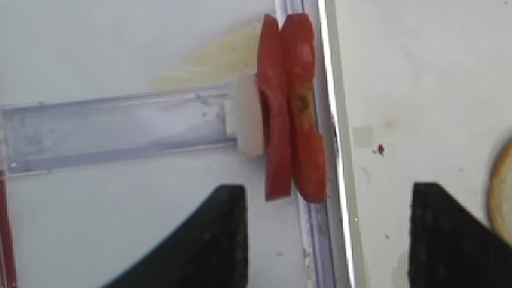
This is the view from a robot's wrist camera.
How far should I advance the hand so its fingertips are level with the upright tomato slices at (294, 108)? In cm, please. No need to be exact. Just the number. 13
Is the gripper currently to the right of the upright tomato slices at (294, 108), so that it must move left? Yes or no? yes
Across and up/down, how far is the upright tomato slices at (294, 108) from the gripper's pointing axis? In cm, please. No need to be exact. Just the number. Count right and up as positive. -1, -3
